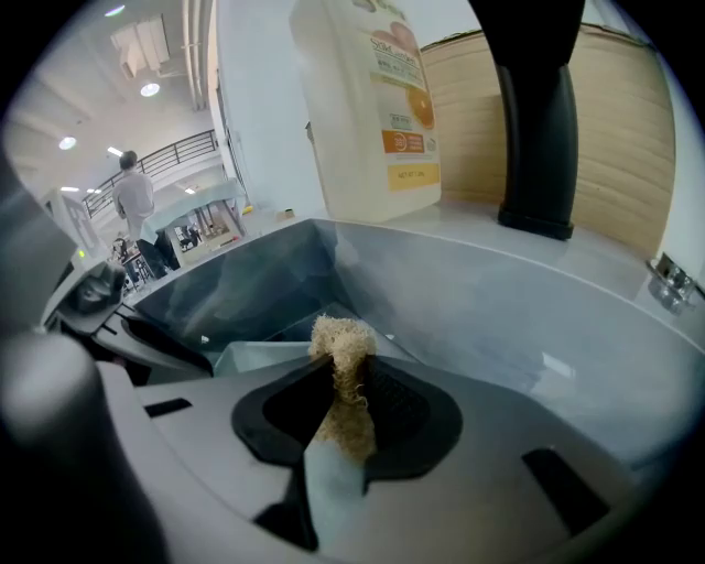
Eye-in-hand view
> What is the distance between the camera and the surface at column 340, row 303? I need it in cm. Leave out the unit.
25.4
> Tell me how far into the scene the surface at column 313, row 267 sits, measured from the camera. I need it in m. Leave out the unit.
0.220
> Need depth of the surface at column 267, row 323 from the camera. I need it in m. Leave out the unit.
0.203
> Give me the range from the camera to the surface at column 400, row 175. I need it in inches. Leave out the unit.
4.0
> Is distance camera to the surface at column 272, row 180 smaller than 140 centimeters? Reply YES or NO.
YES.
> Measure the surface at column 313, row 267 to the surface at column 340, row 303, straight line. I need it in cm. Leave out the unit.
7.3
